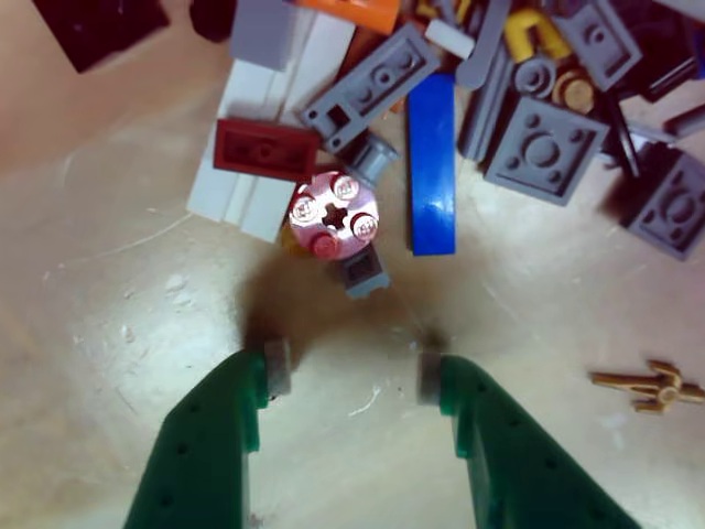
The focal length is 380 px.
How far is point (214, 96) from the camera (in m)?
0.10
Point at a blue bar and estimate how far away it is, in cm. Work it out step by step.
Pixel: (432, 101)
Edges: (410, 165), (452, 164)
Span in pixels = sqrt((452 - 410)^2 + (165 - 164)^2) = 42 px
Physical span ≈ 1.2 cm
Distance = focal length * physical span / span in pixels = 380 * 1.2 / 42 = 10.9 cm
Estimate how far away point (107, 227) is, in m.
0.12
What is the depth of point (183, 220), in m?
0.12
